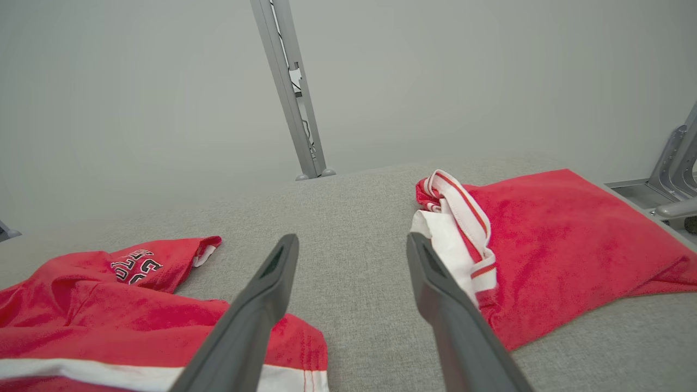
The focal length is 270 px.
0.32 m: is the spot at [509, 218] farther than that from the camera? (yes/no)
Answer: no
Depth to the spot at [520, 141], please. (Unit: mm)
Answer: 700 mm
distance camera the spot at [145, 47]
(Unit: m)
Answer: 0.565 m
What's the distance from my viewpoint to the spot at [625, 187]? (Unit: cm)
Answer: 77.5 cm
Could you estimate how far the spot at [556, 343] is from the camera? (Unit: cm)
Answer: 16.9 cm
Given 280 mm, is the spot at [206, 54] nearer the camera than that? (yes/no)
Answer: no
